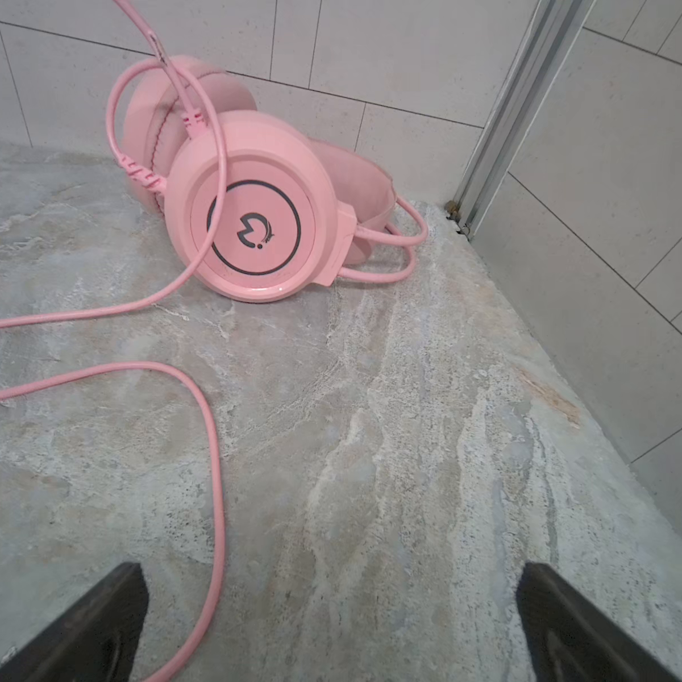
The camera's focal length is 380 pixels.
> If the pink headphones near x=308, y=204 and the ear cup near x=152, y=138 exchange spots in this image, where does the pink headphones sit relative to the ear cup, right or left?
Left
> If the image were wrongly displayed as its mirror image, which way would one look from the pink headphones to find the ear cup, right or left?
Right
